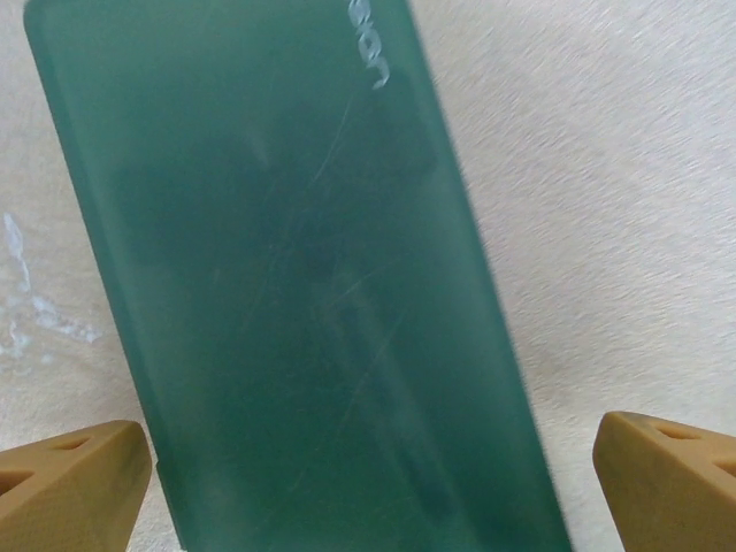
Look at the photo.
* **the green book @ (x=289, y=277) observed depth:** 10 cm.
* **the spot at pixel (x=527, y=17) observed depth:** 11 cm.
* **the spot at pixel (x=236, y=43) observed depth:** 10 cm.
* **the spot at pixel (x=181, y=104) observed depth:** 10 cm.
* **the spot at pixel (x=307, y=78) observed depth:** 10 cm.
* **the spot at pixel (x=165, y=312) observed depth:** 10 cm.
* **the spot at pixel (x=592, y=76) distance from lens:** 11 cm.
